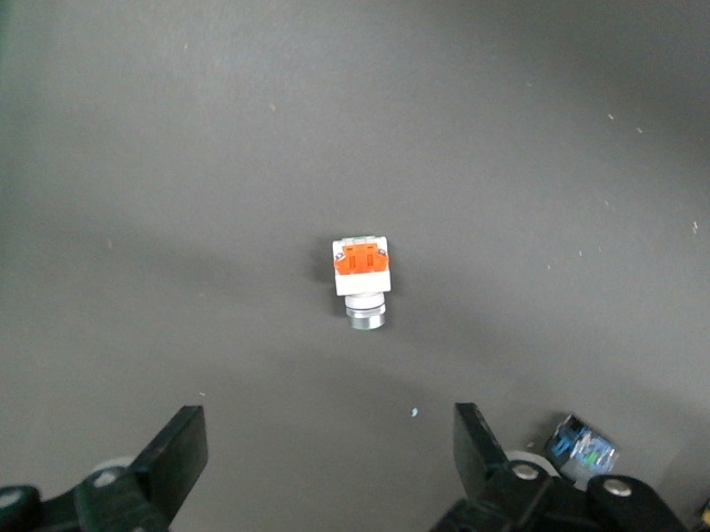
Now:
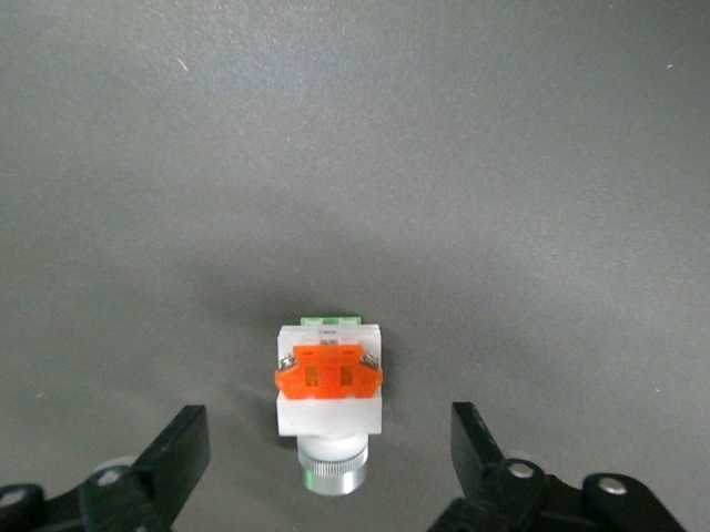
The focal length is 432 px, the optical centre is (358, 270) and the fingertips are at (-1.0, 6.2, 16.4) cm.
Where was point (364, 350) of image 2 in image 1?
[378, 246]
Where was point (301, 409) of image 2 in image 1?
[347, 280]
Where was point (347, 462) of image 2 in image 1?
[373, 310]
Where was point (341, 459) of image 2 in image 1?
[369, 307]
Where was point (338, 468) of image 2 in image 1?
[368, 313]
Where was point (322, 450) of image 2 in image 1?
[359, 303]
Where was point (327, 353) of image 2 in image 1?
[359, 248]
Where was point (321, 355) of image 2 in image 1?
[356, 249]
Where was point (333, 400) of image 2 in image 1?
[364, 274]
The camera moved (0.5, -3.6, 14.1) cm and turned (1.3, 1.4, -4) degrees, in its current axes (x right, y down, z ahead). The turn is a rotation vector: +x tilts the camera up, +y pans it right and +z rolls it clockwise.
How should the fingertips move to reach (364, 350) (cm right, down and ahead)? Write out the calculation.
In image 1: (378, 246)
Lens distortion: small
Without the rotation = (378, 246) rotated by (-1.3, -1.4, 4) degrees = (369, 257)
Disparity in y = 257 - 350 = -93 px
Pixels from centre = 257 - 270 = -13 px
Depth = (focal length · move down - pixels from centre · move ahead) / disparity = (432 · (-3.6) - (-13) · 14.1) / (-93) = (-1555.2 - (-183.3)) / (-93) = -1371.9 / (-93) = 14.8 cm
Right of the camera = (x - centre x) · depth / focal length = (364 - 358) · 14.8 / 432 = 0.2 cm
Down from the camera = (y - centre y) · depth / focal length = (350 - 270) · 14.8 / 432 = 2.7 cm
From the fingertips = (right, down, depth) - fingertips = (0.2, 2.7, 14.8) - (-1.0, 6.2, 16.4) = (1.2, -3.5, -1.6) cm
If I closed now, would that point be between the fingertips? no
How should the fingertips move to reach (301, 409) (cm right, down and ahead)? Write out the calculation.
In image 1: (347, 280)
Lens distortion: small
Without the rotation = (347, 280) rotated by (-1.3, -1.4, 4) degrees = (335, 289)
Disparity in y = 289 - 409 = -120 px
Pixels from centre = 289 - 270 = 19 px
Depth = (focal length · move down - pixels from centre · move ahead) / disparity = (432 · (-3.6) - 19 · 14.1) / (-120) = (-1555.2 - 267.9) / (-120) = -1823.1 / (-120) = 15.2 cm
Right of the camera = (x - centre x) · depth / focal length = (301 - 358) · 15.2 / 432 = -2.0 cm
Down from the camera = (y - centre y) · depth / focal length = (409 - 270) · 15.2 / 432 = 4.9 cm
From the fingertips = (right, down, depth) - fingertips = (-2.0, 4.9, 15.2) - (-1.0, 6.2, 16.4) = (-1.0, -1.3, -1.2) cm
If I closed now, would that point be between the fingertips? maybe
